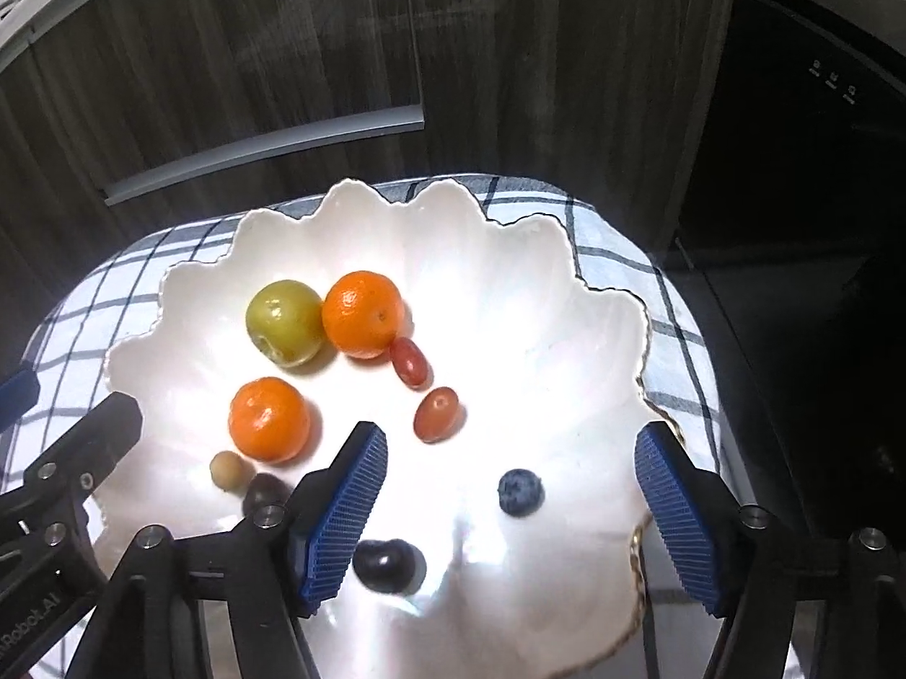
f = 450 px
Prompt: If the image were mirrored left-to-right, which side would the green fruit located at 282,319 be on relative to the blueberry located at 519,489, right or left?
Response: right

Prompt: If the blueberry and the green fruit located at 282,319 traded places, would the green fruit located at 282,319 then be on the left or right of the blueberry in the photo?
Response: right

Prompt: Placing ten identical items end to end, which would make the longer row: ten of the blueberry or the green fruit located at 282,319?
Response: the green fruit

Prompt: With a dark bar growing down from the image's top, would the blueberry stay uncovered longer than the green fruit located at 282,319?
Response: yes

